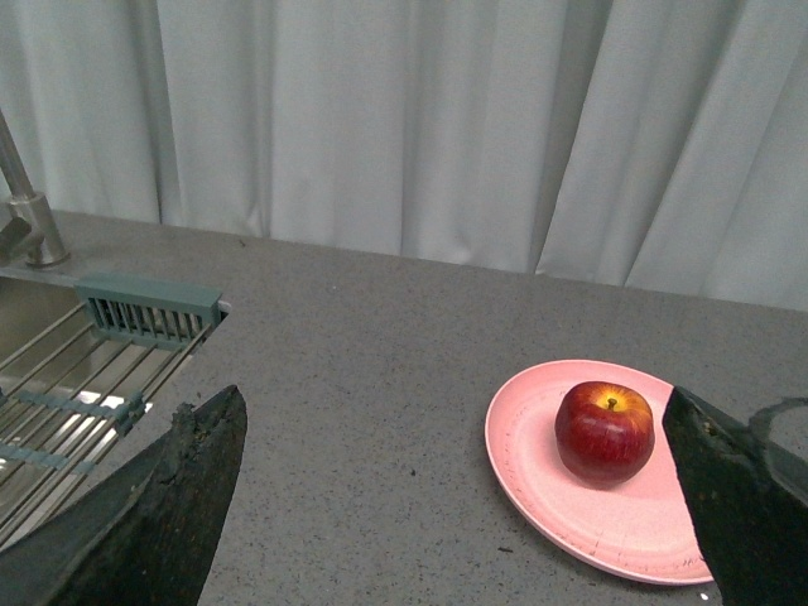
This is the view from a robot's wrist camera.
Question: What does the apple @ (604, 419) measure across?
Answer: ~7.3 centimetres.

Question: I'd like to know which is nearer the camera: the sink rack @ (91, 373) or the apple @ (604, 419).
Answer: The apple.

